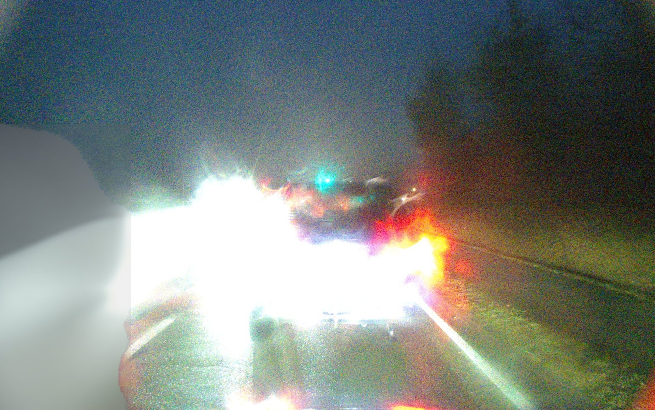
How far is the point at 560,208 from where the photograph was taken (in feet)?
65.2

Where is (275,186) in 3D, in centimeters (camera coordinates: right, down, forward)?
(-57, -14, 550)

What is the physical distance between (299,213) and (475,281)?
535cm

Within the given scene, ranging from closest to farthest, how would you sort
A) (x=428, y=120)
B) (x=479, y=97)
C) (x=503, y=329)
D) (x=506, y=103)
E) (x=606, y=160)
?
(x=503, y=329), (x=606, y=160), (x=506, y=103), (x=479, y=97), (x=428, y=120)

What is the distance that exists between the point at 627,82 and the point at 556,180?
488 cm

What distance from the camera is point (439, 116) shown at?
37071 mm

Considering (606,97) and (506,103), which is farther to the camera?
(506,103)

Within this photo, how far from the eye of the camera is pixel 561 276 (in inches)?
441

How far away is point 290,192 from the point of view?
17.7 ft

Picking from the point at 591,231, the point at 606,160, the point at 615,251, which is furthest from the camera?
the point at 606,160

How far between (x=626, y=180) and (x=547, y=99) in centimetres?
941

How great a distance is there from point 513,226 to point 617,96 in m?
7.71

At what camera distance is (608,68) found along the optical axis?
16.0 meters

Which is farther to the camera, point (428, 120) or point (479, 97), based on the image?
point (428, 120)

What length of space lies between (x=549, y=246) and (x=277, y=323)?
44.8 ft

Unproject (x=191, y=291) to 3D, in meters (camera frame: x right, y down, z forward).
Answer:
(-2.34, 1.43, 9.15)

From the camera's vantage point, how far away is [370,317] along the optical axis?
5.25m

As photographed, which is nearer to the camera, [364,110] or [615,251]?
[364,110]

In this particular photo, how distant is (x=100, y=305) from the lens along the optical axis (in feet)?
23.9

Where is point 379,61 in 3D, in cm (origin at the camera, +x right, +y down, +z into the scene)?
(42, -120, 495)

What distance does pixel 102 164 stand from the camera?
30.1 meters

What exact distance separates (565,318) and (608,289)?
3.02m

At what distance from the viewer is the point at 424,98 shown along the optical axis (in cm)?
3702
